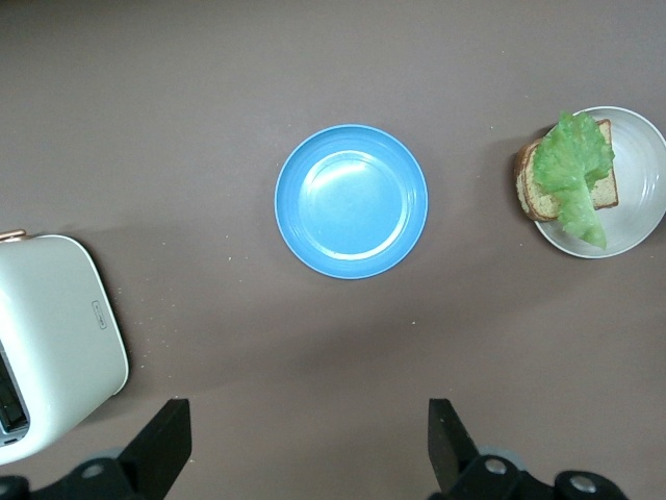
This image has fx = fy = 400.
Give three numbers, x, y, z, in cm: the position of the white toaster relative to the camera, with axes x right, y down, z forward. Answer: (-29.2, 11.7, 42.8)
in camera coordinates (x right, y down, z forward), what is the position of the green lettuce leaf? use cm. Answer: (28.7, -11.8, 48.1)
